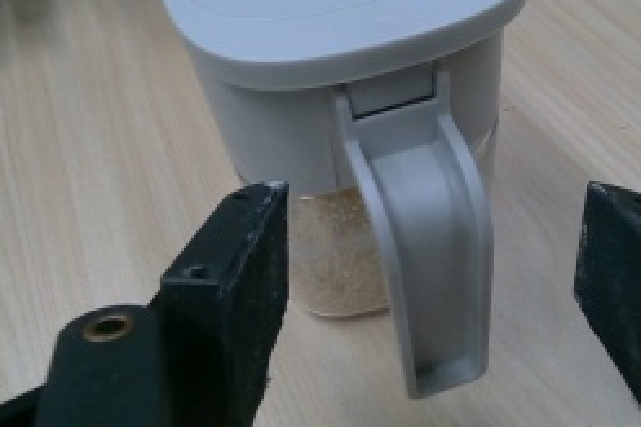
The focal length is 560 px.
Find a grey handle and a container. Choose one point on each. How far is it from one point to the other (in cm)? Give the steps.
Grey handle: at (412, 161), depth ≈ 12.1 cm
Container: at (381, 55), depth ≈ 10.6 cm
Offset across the image ≈ 2.1 cm
Depth offset = 12.1 − 10.6 = 1.5 cm
Straight-line distance = √(offset across the image² + depth offset²) = √(2.1² + 1.5²) = 2.6 cm
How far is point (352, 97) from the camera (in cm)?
11.5
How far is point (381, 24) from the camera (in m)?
0.109
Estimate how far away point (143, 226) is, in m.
0.218
